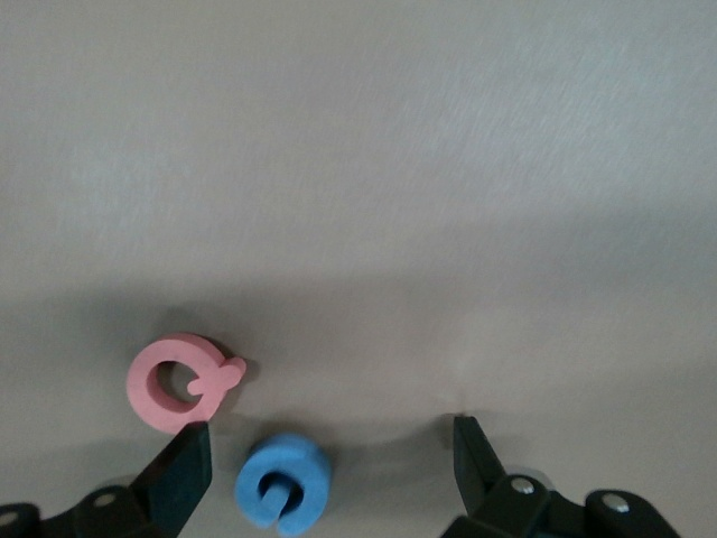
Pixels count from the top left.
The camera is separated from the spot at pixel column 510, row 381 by 14.6 cm.
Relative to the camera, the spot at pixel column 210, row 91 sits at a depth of 14.1 cm.
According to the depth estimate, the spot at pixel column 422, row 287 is 14.4 cm from the camera.
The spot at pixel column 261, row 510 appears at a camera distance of 14.5 cm.
